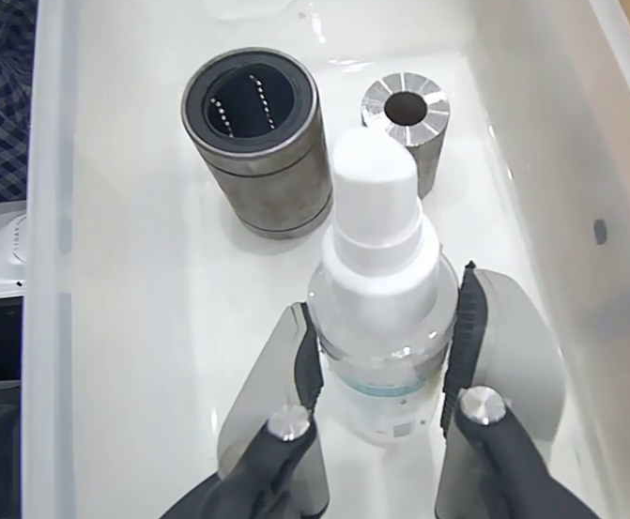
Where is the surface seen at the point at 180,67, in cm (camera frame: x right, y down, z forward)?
(-7.2, -10.4, 26.7)

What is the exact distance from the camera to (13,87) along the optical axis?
0.555 metres

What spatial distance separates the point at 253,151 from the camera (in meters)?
0.171

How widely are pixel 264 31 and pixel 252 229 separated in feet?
0.346

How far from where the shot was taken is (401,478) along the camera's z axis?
18.4 centimetres

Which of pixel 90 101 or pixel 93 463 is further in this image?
pixel 90 101

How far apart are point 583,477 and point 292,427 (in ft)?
0.527

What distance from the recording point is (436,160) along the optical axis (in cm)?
20.7

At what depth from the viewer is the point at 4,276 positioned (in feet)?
1.656

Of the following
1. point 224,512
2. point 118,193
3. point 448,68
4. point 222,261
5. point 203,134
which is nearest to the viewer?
point 224,512

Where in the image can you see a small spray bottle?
(377, 270)

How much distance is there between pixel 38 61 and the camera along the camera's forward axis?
0.529ft

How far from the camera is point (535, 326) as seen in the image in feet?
0.320

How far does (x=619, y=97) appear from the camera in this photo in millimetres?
137

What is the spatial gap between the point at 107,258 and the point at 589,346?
192mm

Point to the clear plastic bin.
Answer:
[45,299]

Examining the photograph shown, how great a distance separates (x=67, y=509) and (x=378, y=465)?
11.7 centimetres

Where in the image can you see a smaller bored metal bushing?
(406,129)

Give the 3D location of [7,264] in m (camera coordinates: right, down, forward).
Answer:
(-0.313, 0.006, 0.510)

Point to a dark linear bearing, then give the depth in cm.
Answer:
(257, 138), 17.3 cm

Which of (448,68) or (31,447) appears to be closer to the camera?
(31,447)
